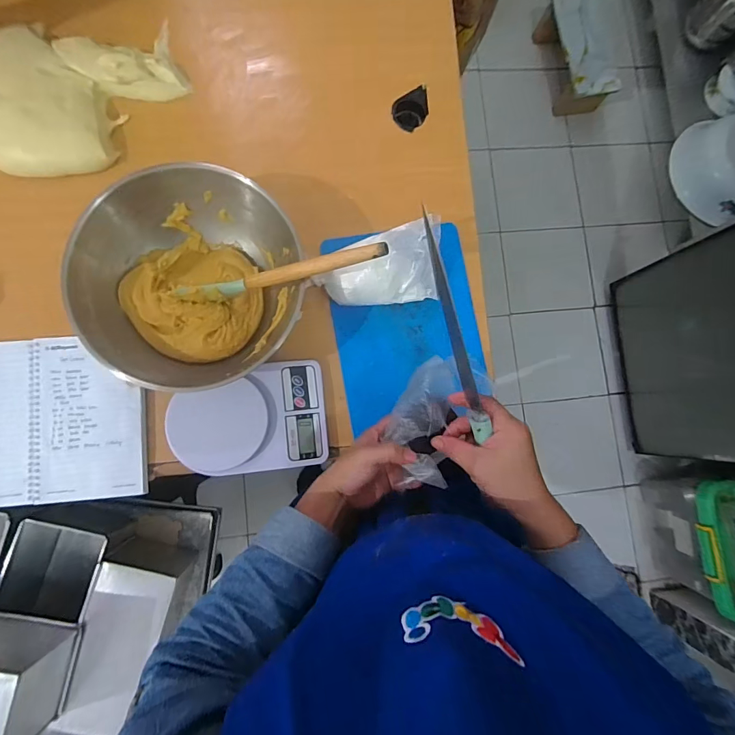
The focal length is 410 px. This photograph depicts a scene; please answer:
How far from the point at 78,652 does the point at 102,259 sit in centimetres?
58.0

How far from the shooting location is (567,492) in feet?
5.021

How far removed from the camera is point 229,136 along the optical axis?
60.2cm

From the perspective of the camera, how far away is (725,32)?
122.9cm

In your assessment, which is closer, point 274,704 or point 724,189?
point 274,704

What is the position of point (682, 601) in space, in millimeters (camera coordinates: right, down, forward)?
(934, 695, 1225)

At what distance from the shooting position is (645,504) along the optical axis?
51.92 inches

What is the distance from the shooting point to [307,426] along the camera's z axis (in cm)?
54.7

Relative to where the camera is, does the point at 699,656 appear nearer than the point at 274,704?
No

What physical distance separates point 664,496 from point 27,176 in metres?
1.713

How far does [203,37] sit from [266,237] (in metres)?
0.356

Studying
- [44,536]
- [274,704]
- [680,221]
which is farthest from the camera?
[680,221]

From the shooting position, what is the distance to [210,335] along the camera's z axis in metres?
0.524

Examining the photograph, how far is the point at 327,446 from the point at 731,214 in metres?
1.436

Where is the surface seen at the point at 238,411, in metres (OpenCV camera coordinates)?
(-0.169, 0.058, 0.539)

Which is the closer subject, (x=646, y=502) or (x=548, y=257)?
(x=646, y=502)

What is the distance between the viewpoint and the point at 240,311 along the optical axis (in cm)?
53.9

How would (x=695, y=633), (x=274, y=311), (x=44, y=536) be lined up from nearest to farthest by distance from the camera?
(x=274, y=311) → (x=44, y=536) → (x=695, y=633)

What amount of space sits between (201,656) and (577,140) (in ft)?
5.782

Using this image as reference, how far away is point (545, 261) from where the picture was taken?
148.2cm

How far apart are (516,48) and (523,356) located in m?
1.152

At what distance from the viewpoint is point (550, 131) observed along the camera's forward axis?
145.7 centimetres

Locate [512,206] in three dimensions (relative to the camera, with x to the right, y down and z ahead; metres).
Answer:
(0.503, -0.557, 1.429)
